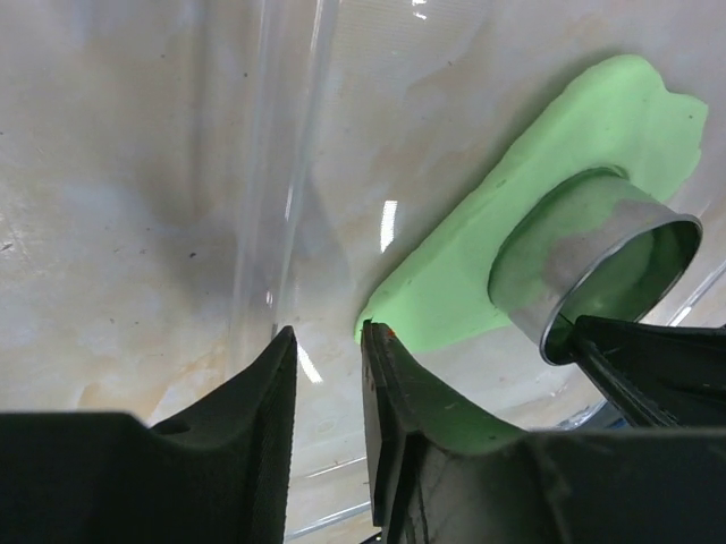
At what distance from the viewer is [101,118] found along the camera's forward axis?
9.6 cm

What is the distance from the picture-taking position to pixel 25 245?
0.341 ft

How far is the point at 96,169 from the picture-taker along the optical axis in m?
0.102

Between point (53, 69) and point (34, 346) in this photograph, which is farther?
point (34, 346)

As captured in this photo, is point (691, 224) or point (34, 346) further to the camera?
point (691, 224)

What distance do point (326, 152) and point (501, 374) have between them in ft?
0.594

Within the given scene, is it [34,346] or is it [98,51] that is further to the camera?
[34,346]

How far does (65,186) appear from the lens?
101mm

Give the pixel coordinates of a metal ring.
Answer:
[584,243]

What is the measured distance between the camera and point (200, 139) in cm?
10.8

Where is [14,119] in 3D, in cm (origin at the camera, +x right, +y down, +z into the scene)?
(-6.6, -2.9, 8.9)

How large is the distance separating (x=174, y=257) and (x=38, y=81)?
0.165 ft

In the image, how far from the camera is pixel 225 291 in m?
0.139

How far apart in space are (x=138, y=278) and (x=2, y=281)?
3.0 cm

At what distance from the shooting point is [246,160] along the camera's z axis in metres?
0.117

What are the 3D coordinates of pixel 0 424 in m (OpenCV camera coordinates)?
(-0.025, 0.011, 0.032)

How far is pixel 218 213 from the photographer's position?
122 mm

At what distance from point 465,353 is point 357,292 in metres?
0.086
